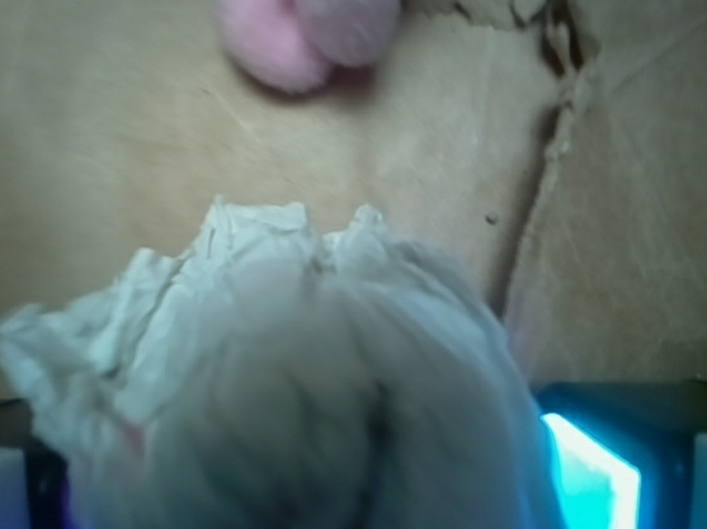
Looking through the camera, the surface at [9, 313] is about six centimetres away.
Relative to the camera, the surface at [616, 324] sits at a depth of eight centimetres.
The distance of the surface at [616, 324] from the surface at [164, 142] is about nine centimetres.
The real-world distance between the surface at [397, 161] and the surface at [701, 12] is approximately seven centimetres.
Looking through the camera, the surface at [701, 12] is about eight centimetres away.
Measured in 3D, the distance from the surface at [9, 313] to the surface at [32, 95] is four centimetres.
